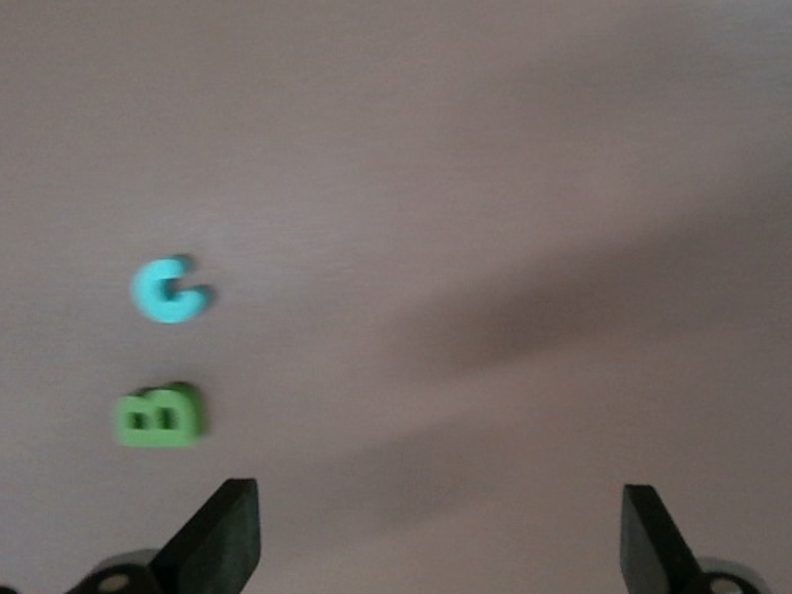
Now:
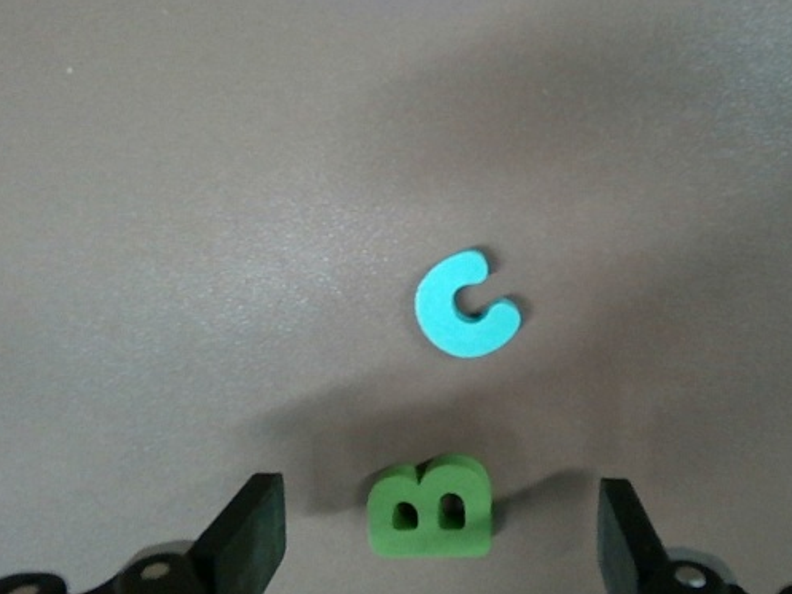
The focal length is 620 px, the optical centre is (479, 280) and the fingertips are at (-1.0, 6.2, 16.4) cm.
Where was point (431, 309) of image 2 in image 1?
[140, 293]
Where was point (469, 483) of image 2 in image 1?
[180, 401]
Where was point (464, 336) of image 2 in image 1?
[163, 310]
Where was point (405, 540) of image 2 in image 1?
[140, 436]
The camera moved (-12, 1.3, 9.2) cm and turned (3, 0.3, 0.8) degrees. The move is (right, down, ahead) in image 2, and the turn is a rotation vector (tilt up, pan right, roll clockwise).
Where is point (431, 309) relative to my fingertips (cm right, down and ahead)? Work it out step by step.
In image 1: (140, 293)
Lens distortion: small
Without the rotation = (140, 293) rotated by (-3, -0.3, -0.8) degrees = (135, 330)
Disparity in x = 135 - 431 = -296 px
Pixels from centre = 135 - 479 = -344 px
Depth = (focal length * move right - pixels from centre * move ahead) / disparity = (620 * (-12) - (-344) * 9.2) / (-296) = (-7440 - (-3164.8)) / (-296) = -4275.2 / (-296) = 14.4 cm
Right of the camera = (x - centre x) * depth / focal length = (431 - 479) * 14.4 / 620 = -1.1 cm
Down from the camera = (y - centre y) * depth / focal length = (309 - 280) * 14.4 / 620 = 0.7 cm
From the fingertips = (right, down, depth) - fingertips = (-1.1, 0.7, 14.4) - (-1.0, 6.2, 16.4) = (-0.1, -5.5, -2.0) cm
If I closed now, would that point be between the fingertips? no
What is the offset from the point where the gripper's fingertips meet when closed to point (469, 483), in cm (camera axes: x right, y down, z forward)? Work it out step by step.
In image 1: (180, 401)
Lens distortion: small
Without the rotation = (180, 401) rotated by (-3, -0.3, -0.8) degrees = (174, 440)
Disparity in x = 174 - 469 = -295 px
Pixels from centre = 174 - 479 = -305 px
Depth = (focal length * move right - pixels from centre * move ahead) / disparity = (620 * (-12) - (-305) * 9.2) / (-295) = (-7440 - (-2806)) / (-295) = -4634 / (-295) = 15.7 cm
Right of the camera = (x - centre x) * depth / focal length = (469 - 479) * 15.7 / 620 = -0.3 cm
Down from the camera = (y - centre y) * depth / focal length = (483 - 280) * 15.7 / 620 = 5.1 cm
From the fingertips = (right, down, depth) - fingertips = (-0.3, 5.1, 15.7) - (-1.0, 6.2, 16.4) = (0.7, -1.1, -0.7) cm
If I closed now, would that point be between the fingertips? maybe
